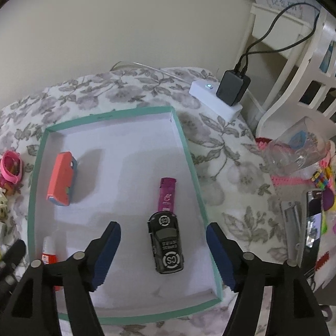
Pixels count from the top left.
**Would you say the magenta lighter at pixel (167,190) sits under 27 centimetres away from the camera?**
Yep.

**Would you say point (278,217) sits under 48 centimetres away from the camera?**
Yep.

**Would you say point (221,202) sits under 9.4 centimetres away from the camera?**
Nope.

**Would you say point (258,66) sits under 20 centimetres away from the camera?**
Nope.

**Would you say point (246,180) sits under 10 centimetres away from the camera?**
Nope.

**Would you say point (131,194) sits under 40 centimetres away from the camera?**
Yep.

